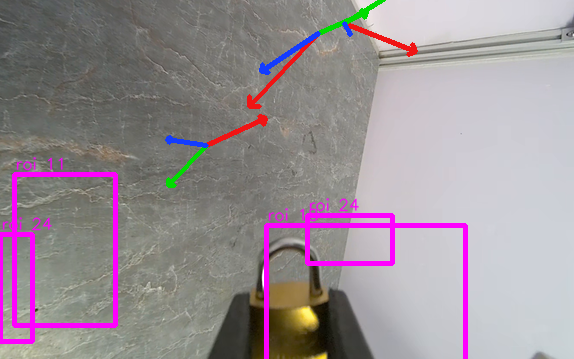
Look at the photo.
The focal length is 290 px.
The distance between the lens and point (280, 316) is 0.084 m.
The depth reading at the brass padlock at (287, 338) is 0.082 m.
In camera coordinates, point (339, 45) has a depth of 0.526 m.
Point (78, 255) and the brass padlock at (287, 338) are 0.219 m apart.
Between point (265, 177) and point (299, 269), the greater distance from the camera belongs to point (299, 269).
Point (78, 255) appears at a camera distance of 0.229 m.
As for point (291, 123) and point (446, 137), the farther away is point (446, 137).
